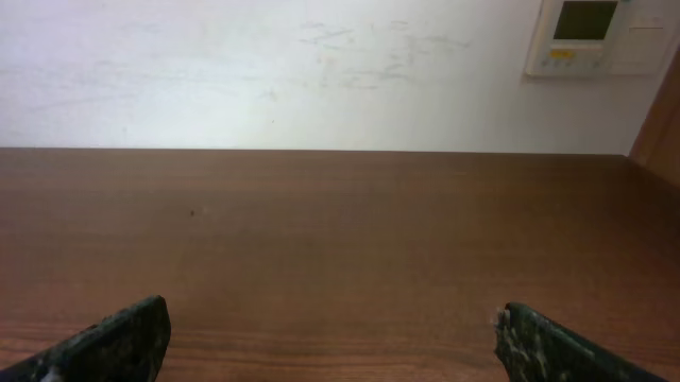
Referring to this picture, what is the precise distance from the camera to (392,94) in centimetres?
58.0

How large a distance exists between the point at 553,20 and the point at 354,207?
41.4cm

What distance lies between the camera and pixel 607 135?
2.020 ft

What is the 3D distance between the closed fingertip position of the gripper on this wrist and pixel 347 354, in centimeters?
20.1

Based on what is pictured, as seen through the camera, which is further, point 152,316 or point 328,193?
point 328,193

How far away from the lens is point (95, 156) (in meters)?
0.59

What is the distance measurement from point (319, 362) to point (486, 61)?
1.686ft

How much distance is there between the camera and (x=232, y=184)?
509 mm

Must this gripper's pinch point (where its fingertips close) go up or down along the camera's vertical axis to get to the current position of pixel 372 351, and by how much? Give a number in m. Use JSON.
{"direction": "down", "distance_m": 0.095}

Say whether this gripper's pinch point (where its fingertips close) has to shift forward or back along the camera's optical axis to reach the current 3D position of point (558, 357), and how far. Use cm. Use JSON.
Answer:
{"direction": "back", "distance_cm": 2.4}

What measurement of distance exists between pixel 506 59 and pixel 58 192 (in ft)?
2.31

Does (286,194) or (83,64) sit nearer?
(286,194)

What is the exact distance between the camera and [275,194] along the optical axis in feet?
1.60

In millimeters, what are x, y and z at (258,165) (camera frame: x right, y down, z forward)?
(-129, -42, 569)

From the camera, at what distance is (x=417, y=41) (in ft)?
1.77

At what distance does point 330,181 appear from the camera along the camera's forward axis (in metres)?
0.52

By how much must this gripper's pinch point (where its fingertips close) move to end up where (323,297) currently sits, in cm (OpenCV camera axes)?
(-1.2, 6.6, 22.8)

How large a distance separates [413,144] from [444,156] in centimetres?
5.8

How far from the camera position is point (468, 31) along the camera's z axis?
0.53m

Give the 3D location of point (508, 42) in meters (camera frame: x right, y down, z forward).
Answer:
(0.270, -0.233, 0.540)

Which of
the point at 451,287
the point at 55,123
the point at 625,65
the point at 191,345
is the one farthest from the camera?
the point at 55,123

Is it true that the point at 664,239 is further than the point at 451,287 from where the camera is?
Yes

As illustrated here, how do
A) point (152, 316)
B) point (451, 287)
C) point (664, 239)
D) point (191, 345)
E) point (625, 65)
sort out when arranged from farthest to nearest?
point (625, 65)
point (664, 239)
point (451, 287)
point (191, 345)
point (152, 316)

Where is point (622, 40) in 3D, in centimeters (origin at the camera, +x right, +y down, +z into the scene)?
(44.0, -23.1, 52.7)

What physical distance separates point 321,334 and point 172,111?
0.48 meters

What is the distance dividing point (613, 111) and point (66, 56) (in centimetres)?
91.6

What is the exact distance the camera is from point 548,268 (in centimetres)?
36.2
